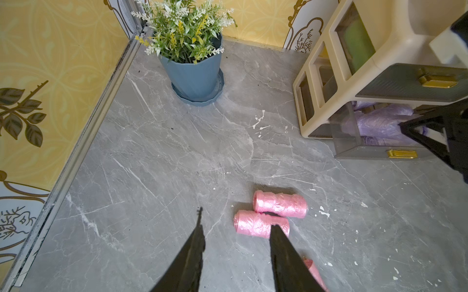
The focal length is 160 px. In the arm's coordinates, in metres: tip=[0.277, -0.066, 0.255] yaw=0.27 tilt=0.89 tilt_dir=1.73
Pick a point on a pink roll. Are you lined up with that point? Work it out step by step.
Pink roll: at (252, 223)
Going straight down, the gripper lands at: (219, 223)
Offset right in the image: about 0.058 m
Offset up in the image: about 0.000 m
Image right, in the arm's axes = (cos(yaw), sin(yaw)) = (cos(0.27), sin(0.27)) = (0.964, 0.267)
Image up, in the arm's axes = (-sin(yaw), cos(yaw)) = (-0.267, 0.964)
Move = offset right * image right + offset up * image up = 0.058 * (0.964, 0.267) + 0.000 * (-0.267, 0.964) = (0.056, 0.015) m
Goal = tip + move = (0.277, -0.066) + (0.056, 0.015) = (0.333, -0.051) m
Length of the move = sqrt(0.056^2 + 0.015^2) = 0.058 m
Lined up (within 0.02 m)? 0.058 >= 0.02, so no
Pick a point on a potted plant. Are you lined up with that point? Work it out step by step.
Potted plant: at (184, 41)
Going straight down, the gripper lands at: (219, 223)
Offset right in the image: about -0.073 m
Offset up in the image: about 0.262 m
Image right, in the arm's axes = (cos(yaw), sin(yaw)) = (cos(0.27), sin(0.27)) = (0.964, 0.267)
Image up, in the arm's axes = (-sin(yaw), cos(yaw)) = (-0.267, 0.964)
Move = offset right * image right + offset up * image up = -0.073 * (0.964, 0.267) + 0.262 * (-0.267, 0.964) = (-0.140, 0.233) m
Goal = tip + move = (0.277, -0.066) + (-0.140, 0.233) = (0.137, 0.167) m
Length of the move = sqrt((-0.140)^2 + 0.233^2) = 0.272 m
Lined up (within 0.02 m)? 0.272 >= 0.02, so no
